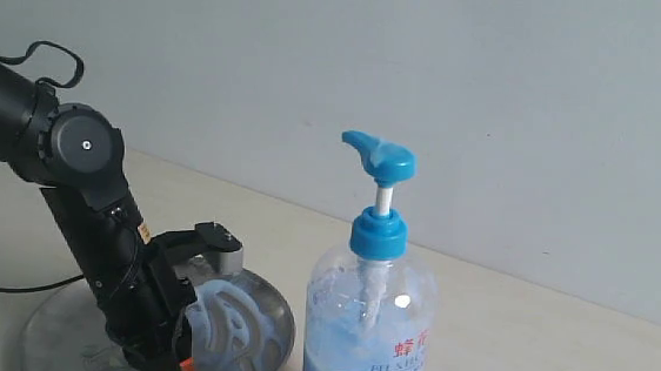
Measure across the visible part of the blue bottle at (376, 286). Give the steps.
Real span ≈ 8.5 cm
Endpoints: (312, 274), (434, 298)
Span in pixels = √((434 − 312)² + (298 − 274)²) = 124 px
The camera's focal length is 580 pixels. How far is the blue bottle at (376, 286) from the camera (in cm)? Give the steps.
Distance from the camera = focal length × real span / span in pixels = 580 × 8.5 / 124 = 39.8 cm
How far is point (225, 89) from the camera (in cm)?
82.5
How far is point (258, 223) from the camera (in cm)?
79.9
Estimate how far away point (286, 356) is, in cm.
56.2
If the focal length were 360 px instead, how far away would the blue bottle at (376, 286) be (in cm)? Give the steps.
Distance from the camera = focal length × real span / span in pixels = 360 × 8.5 / 124 = 24.7 cm
